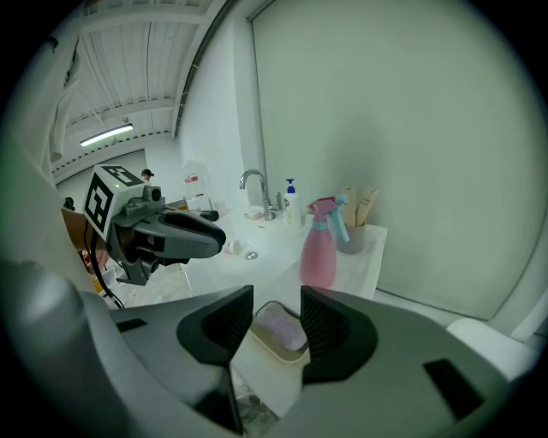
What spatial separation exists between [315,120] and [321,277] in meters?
0.691

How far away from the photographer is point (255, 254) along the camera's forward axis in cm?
66.3

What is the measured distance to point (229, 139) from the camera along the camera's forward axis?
858mm

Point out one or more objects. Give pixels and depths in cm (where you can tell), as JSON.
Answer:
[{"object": "cream dish", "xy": [272, 346]}, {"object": "soap", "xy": [280, 327], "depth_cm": 18.0}]

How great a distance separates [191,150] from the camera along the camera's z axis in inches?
74.45

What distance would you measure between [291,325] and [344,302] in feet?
0.558

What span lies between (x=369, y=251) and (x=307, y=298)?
14.27 inches

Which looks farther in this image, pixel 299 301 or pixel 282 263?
pixel 282 263

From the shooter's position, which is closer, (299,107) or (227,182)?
(299,107)

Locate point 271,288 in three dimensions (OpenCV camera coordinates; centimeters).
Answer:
(-0.7, 15.9, 28.6)

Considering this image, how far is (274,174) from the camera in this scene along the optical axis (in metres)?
0.868

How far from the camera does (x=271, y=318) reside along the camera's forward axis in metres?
0.194

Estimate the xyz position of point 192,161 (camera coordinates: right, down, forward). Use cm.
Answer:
(-110.0, -80.6, 146.2)

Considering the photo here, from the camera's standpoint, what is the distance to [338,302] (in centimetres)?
6.5

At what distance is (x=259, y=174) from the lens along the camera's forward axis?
1.909 feet

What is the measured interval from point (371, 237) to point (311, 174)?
1.430 ft

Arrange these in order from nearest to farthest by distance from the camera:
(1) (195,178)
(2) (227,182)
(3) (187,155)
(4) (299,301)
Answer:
(4) (299,301) → (2) (227,182) → (1) (195,178) → (3) (187,155)

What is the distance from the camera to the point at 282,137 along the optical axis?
711 mm
